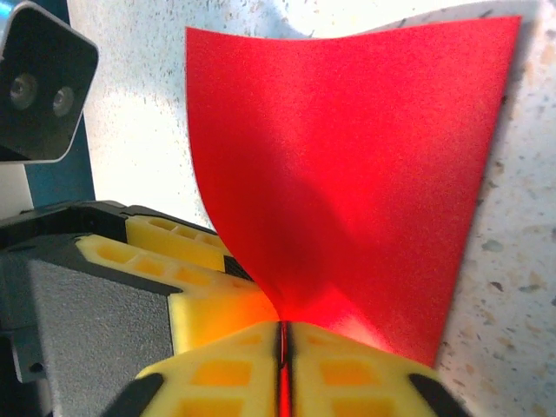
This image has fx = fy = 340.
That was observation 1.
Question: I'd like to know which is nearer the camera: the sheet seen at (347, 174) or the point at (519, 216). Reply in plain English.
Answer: It's the point at (519, 216).

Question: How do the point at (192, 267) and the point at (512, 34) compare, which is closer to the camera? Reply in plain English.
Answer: The point at (512, 34).

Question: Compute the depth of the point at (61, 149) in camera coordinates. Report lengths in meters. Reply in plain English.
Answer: It's roughly 0.120 m from the lens.

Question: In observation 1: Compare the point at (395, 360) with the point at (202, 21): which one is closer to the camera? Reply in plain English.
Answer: Should be the point at (395, 360).

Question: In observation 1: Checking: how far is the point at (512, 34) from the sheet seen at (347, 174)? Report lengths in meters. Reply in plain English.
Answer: Straight line: 0.045 m.

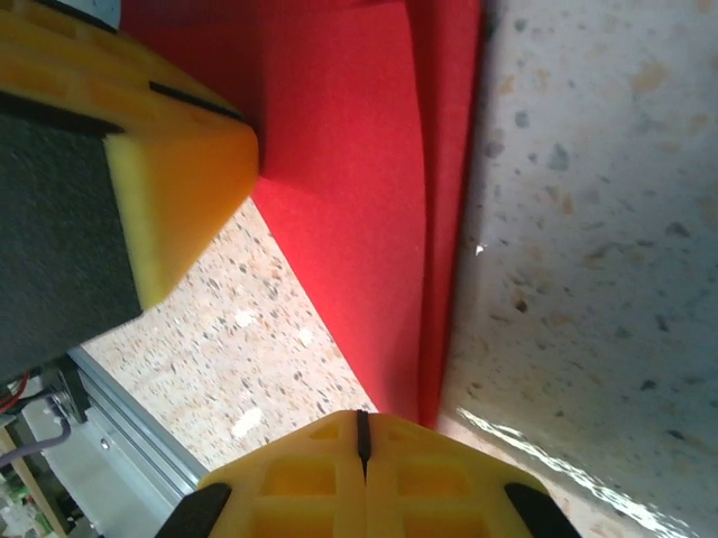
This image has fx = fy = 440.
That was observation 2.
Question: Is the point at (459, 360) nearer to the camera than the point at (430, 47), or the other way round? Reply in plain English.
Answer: The point at (430, 47) is in front.

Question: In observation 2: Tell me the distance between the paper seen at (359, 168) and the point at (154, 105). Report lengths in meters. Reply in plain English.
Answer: Roughly 0.038 m in a straight line.

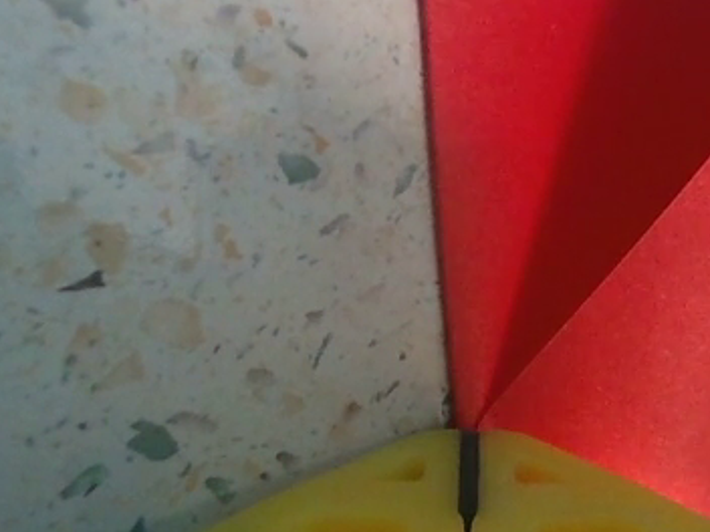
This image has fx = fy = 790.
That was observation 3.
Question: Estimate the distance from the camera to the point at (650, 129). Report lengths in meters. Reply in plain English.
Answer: Around 0.090 m.

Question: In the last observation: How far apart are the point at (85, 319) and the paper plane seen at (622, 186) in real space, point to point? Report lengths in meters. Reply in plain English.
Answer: They're about 0.060 m apart.

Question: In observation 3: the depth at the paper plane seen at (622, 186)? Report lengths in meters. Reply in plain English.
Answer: About 0.091 m from the camera.

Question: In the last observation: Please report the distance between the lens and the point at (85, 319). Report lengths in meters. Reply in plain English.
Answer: Approximately 0.065 m.

